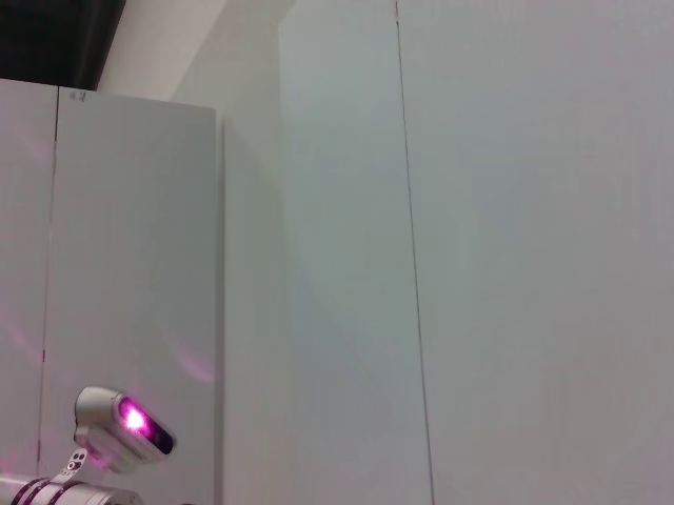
- the spot at (206,418)/the spot at (359,193) farther from lens: The spot at (206,418)
- depth at the spot at (303,421): 0.9 m
- the spot at (372,152) distance from lens: 0.8 m
